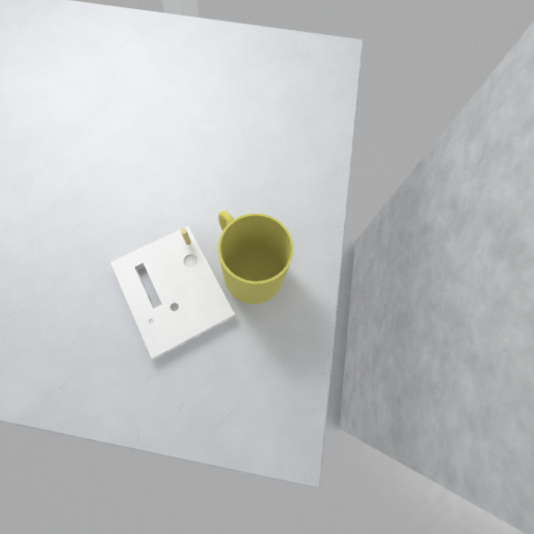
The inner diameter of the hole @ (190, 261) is 2.1 cm.
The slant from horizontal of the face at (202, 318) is 0°.
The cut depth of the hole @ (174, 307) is 0.9 cm.
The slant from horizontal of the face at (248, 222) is 90°.
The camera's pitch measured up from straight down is 18°.
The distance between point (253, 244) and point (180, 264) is 11.0 cm.
